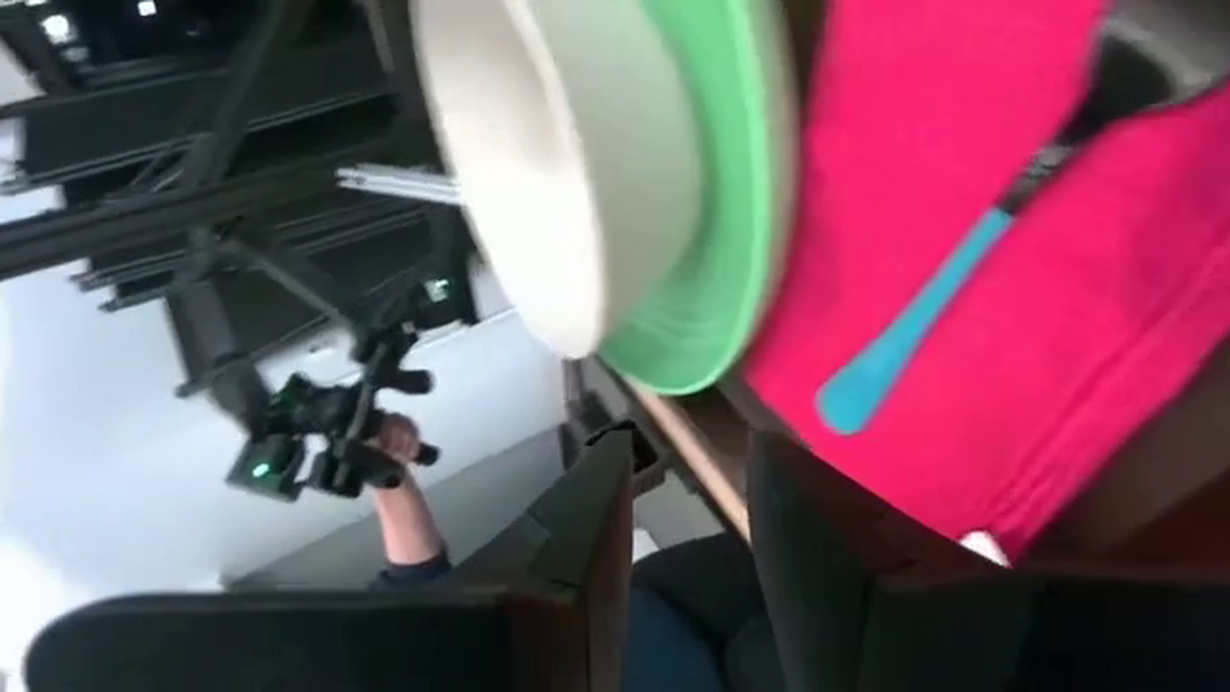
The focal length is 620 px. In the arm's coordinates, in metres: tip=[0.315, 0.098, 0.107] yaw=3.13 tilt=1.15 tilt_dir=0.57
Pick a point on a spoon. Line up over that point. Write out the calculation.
Spoon: at (1163, 37)
Spot straight below the gripper: (1066, 269)
Gap right in the image ≈ -0.013 m, ignoring height (the point only appears right of the landing spot because of the viewpoint)
Gap up in the image ≈ 0.046 m
Image right, in the arm's axes = (cos(yaw), sin(yaw)) = (cos(3.13), sin(3.13)) = (-1.000, 0.012)
Image up, in the arm's axes = (-sin(yaw), cos(yaw)) = (-0.012, -1.000)
Move = gap right * image right + gap up * image up = -0.013 * (-1.000, 0.012) + 0.046 * (-0.012, -1.000) = (0.012, -0.046) m
Target = tip + move = (0.315, 0.098) + (0.012, -0.046) = (0.327, 0.052) m
Length of the move = sqrt(0.012^2 + (-0.046)^2) = 0.048 m
Lined up already (within 0.02 m)? 0.048 >= 0.02, so no
